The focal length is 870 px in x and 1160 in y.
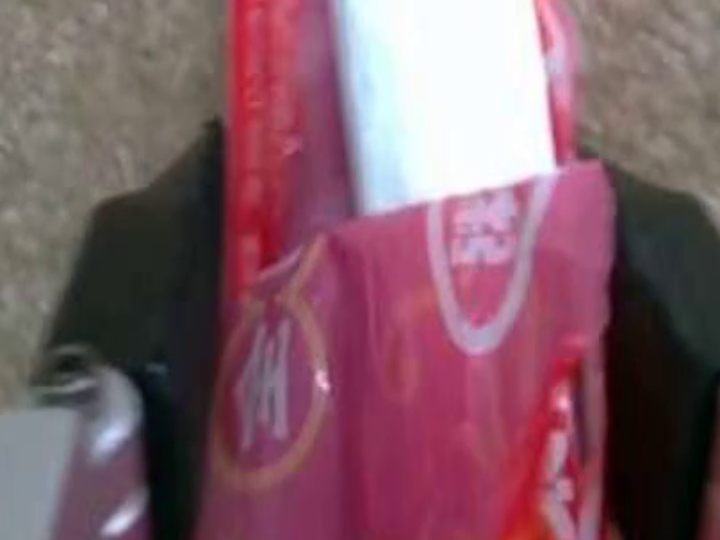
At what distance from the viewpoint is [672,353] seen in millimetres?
90

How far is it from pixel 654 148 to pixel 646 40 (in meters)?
0.013

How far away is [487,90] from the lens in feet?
0.352

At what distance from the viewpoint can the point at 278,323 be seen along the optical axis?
0.340 ft

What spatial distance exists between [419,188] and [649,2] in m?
0.050

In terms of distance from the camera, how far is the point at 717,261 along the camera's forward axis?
96 millimetres

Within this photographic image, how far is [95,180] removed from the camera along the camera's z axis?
137 mm

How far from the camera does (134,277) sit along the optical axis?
0.095 meters

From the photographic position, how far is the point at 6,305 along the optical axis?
0.443 ft

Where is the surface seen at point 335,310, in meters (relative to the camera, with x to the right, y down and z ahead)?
(-0.003, 0.003, 0.099)

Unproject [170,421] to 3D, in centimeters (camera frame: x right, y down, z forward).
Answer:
(-1.9, 1.1, 8.7)

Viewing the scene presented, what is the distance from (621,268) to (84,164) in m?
0.084

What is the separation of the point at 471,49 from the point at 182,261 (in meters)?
0.041

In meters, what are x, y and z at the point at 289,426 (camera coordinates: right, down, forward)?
(-0.008, 0.013, 0.101)

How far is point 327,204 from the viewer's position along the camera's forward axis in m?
0.113

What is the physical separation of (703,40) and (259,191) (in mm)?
68

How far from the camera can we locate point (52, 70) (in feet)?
0.467

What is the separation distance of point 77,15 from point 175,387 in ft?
0.248
